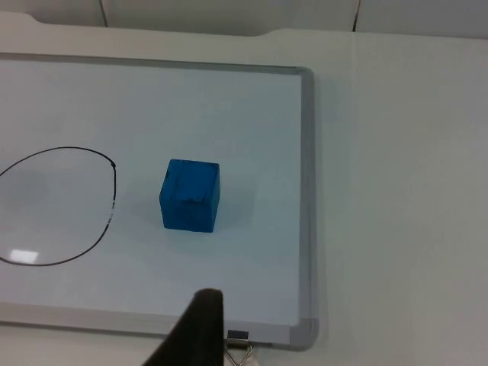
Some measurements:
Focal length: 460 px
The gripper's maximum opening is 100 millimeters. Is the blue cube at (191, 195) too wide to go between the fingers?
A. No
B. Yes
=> A
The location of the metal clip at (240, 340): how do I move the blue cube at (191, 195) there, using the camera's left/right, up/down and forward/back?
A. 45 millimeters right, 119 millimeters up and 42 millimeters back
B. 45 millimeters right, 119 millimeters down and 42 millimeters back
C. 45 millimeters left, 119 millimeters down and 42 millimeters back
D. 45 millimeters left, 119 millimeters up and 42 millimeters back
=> B
